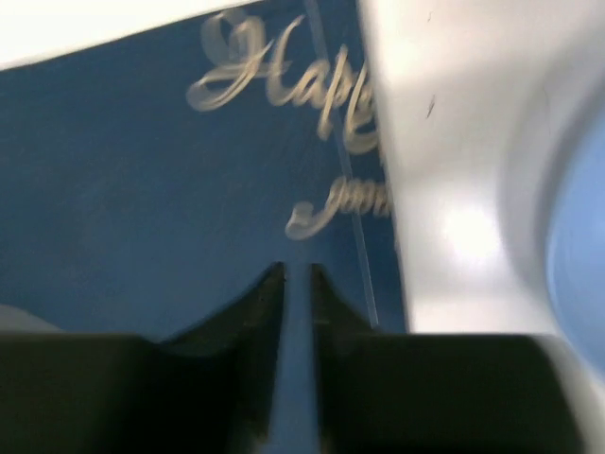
Input: For this image, determine the depth of the spot at [32, 300]. [centimeters] Roughly is fine. Digits only.
Output: 21
Input: Is the spot at [92, 48] nearer the camera than the spot at [190, 344], or is it the reverse?
Output: spot at [190, 344]
Input: What's the distance to the spot at [256, 260] from the camera position, in centimeters? Roughly is fine. Digits only.
Output: 19
Input: camera to the spot at [257, 220] distance pls
[centimeters] Roughly is fine. Digits only.
Output: 18
Input: From this vantage point, how far off is the spot at [284, 246], in centimeters? Roughly is fine. Digits only.
Output: 18
